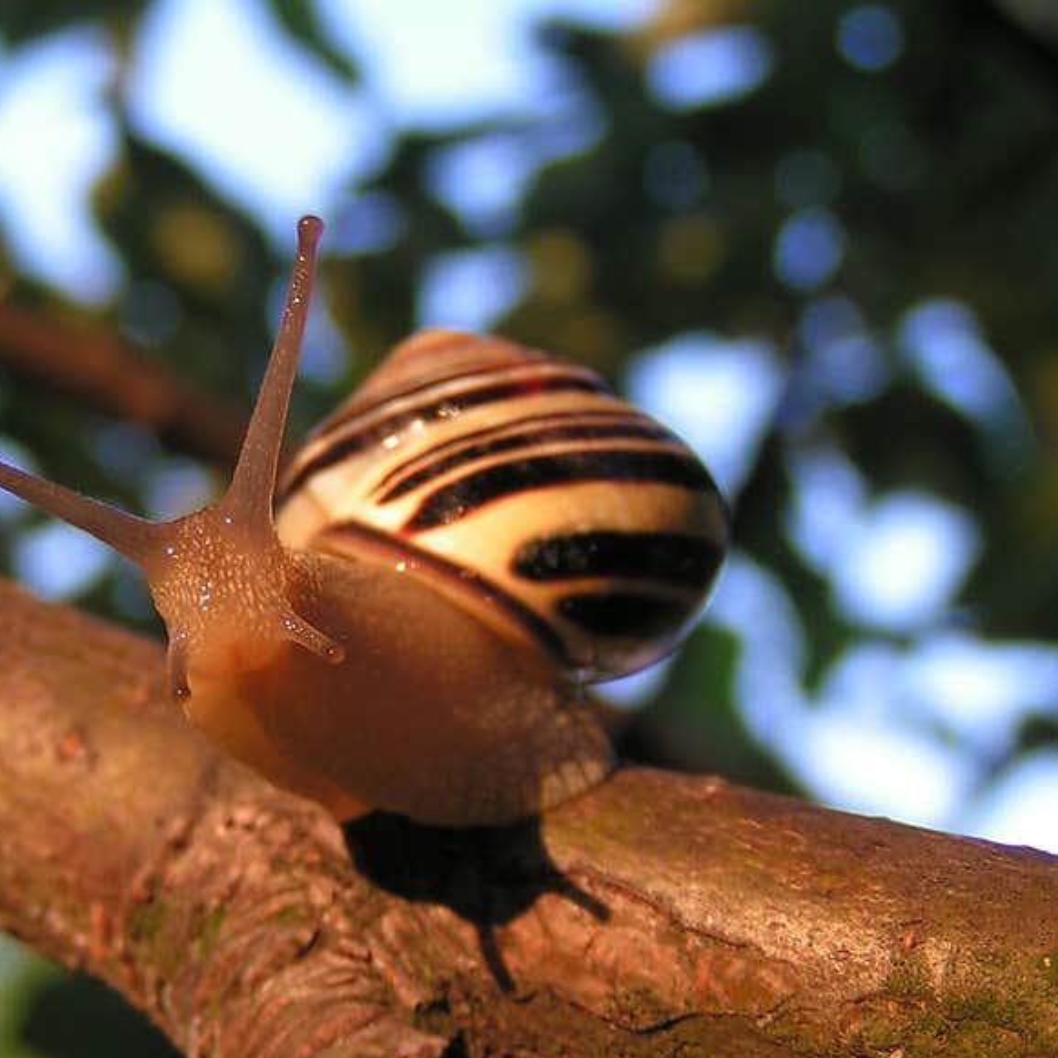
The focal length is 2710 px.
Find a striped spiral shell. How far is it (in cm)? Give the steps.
Location: (516, 498)
Endpoints: (323, 421), (712, 578)
Size in pixels = sqrt((712 - 323)**2 + (578 - 421)**2) = 419 px
True size ~ 1.9 cm
Depth = focal length * true size / size in pixels = 2710 * 1.9 / 419 = 12.3 cm
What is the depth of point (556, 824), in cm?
10.5
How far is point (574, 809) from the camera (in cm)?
10.6
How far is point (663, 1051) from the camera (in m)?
0.10
